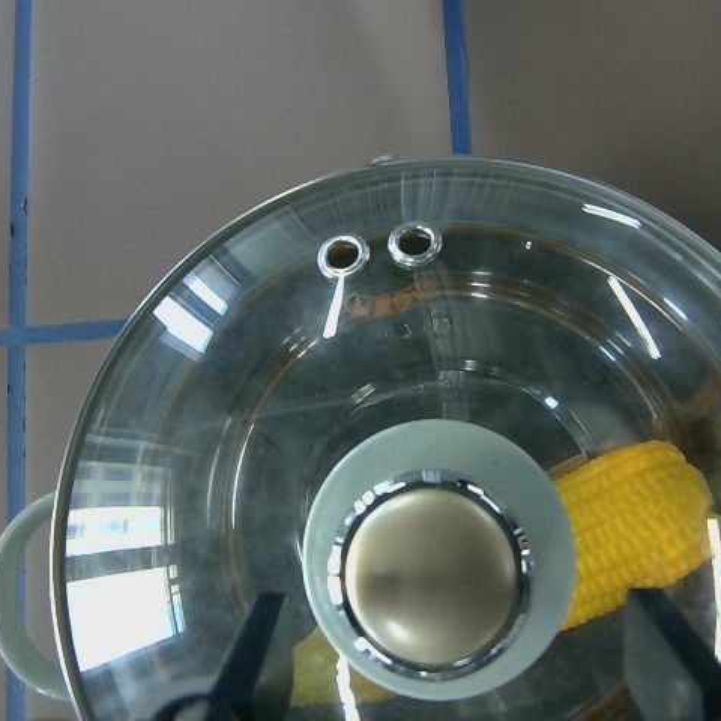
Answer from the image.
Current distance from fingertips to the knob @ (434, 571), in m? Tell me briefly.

The knob @ (434, 571) lies roughly 0.018 m from the fingertips.

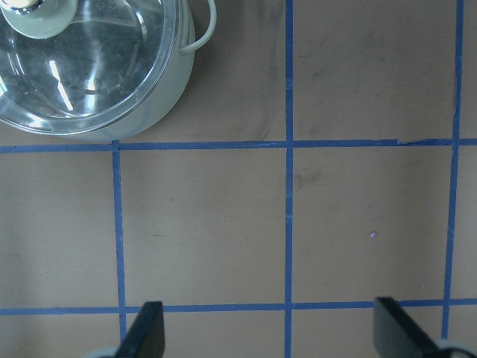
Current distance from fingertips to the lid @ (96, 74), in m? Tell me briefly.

The lid @ (96, 74) lies roughly 0.352 m from the fingertips.

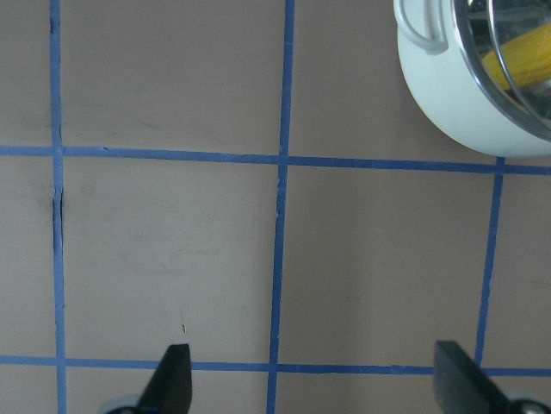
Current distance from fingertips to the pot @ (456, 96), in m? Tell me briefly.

The pot @ (456, 96) lies roughly 0.267 m from the fingertips.

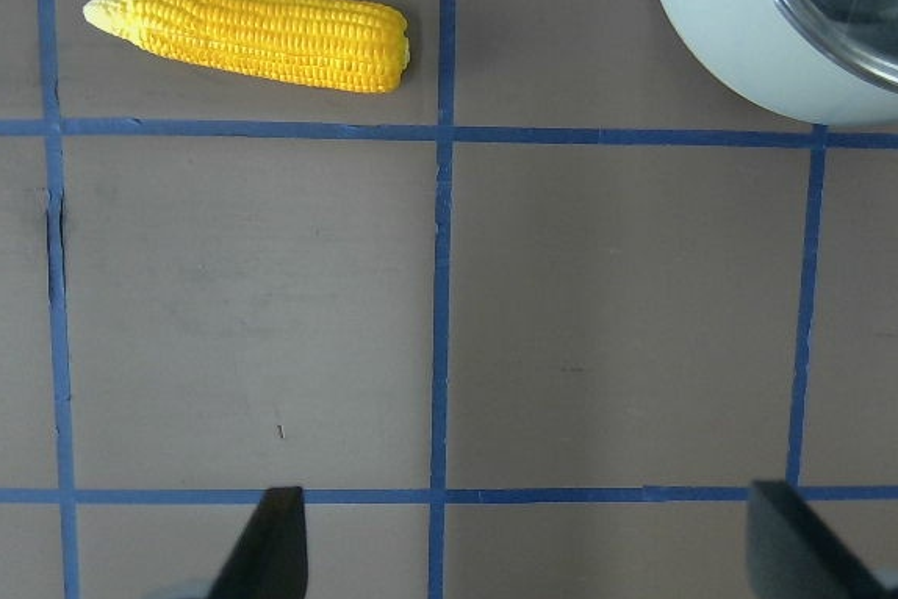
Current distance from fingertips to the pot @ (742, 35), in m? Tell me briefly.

The pot @ (742, 35) lies roughly 0.286 m from the fingertips.

